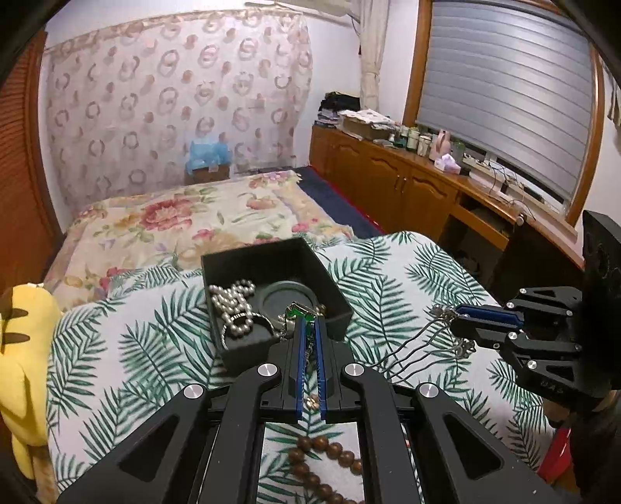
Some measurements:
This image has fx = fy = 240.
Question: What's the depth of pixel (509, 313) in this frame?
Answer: 5.0 inches.

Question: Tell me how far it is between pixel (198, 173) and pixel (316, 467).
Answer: 73.2 inches.

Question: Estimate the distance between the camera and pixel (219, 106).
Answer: 59.4 inches.

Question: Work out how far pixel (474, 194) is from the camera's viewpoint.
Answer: 39.0 inches.

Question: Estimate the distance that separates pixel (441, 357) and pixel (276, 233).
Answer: 29.2 inches.

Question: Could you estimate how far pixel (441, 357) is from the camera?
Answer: 9.6 inches.

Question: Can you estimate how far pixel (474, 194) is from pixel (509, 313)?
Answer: 46.6 inches.

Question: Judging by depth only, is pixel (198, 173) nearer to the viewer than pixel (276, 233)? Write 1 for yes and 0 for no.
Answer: 0

